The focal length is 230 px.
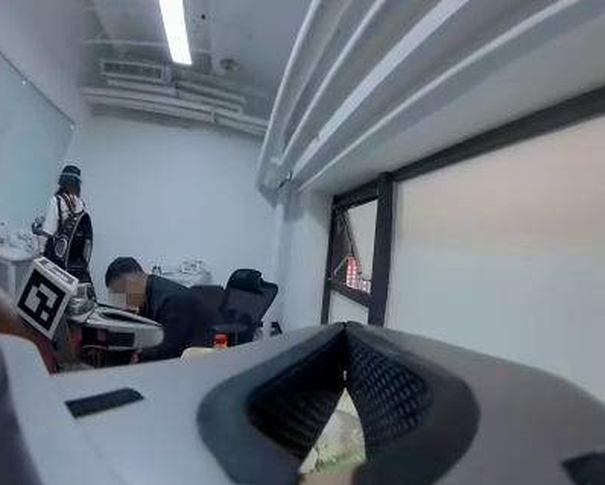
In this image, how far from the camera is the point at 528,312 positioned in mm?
564

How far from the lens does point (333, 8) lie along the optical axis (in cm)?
50.4

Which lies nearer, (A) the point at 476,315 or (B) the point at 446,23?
(B) the point at 446,23

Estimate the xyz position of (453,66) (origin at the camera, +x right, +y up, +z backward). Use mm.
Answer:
(533, 643, -572)

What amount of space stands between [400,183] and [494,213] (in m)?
0.690

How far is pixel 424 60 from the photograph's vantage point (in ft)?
2.109

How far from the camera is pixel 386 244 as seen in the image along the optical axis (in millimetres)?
1388

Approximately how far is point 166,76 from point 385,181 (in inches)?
106.60

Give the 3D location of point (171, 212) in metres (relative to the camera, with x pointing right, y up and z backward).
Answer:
(-1.656, 0.343, -2.764)

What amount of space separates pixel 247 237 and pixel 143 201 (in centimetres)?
139.3

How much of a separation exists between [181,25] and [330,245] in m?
2.300

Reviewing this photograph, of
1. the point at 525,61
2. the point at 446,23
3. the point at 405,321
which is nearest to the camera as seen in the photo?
the point at 525,61

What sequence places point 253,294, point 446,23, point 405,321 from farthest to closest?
1. point 253,294
2. point 405,321
3. point 446,23

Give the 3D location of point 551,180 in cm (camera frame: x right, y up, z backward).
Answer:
(83.9, 19.0, -48.6)

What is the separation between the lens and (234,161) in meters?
2.961

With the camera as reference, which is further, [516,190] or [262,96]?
[262,96]

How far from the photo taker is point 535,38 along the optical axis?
26.4cm

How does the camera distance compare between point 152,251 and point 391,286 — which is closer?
point 391,286

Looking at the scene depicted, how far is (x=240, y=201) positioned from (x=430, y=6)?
2.848 meters

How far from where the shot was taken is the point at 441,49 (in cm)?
56.6

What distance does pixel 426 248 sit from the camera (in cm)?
109.5

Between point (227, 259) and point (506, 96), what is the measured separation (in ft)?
9.989

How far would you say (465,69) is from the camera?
518 mm
